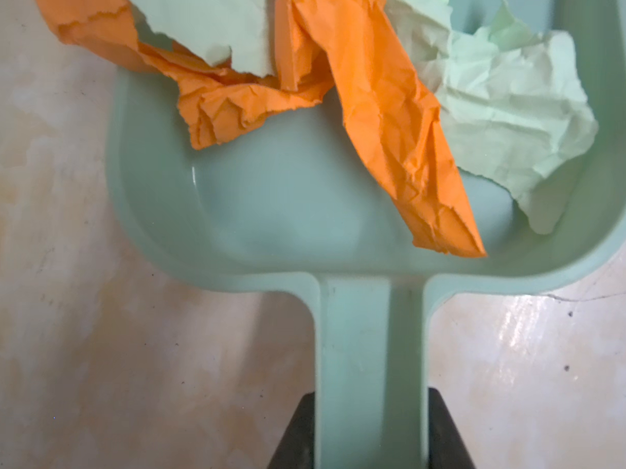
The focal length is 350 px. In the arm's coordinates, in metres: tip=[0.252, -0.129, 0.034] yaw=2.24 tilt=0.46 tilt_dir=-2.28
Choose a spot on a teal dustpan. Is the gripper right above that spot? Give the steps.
Teal dustpan: at (271, 202)
Spot straight below the gripper: (360, 418)
Offset right in the picture: about -0.032 m
Offset up in the picture: about 0.056 m
Picture right, in the arm's axes = (cos(yaw), sin(yaw)) = (cos(2.24), sin(2.24)) = (-0.620, 0.784)
Picture up, in the arm's axes = (-sin(yaw), cos(yaw)) = (-0.784, -0.620)
Move = offset right * picture right + offset up * picture up = -0.032 * (-0.620, 0.784) + 0.056 * (-0.784, -0.620) = (-0.024, -0.060) m
Goal = tip + move = (0.252, -0.129) + (-0.024, -0.060) = (0.228, -0.189) m
Length of the move = sqrt((-0.024)^2 + (-0.060)^2) = 0.065 m
Lined up (within 0.02 m)? 0.065 >= 0.02, so no
